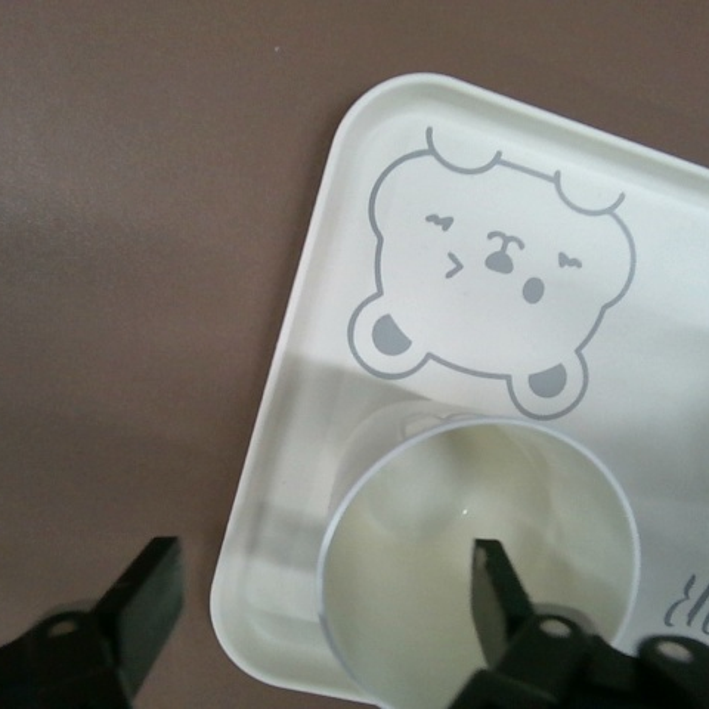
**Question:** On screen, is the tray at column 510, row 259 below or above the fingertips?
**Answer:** above

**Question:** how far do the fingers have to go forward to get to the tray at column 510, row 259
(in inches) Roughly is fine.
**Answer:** approximately 2 in

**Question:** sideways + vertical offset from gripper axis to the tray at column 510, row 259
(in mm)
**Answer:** 65 mm right, then 95 mm up

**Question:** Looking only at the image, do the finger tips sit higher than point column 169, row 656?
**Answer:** yes

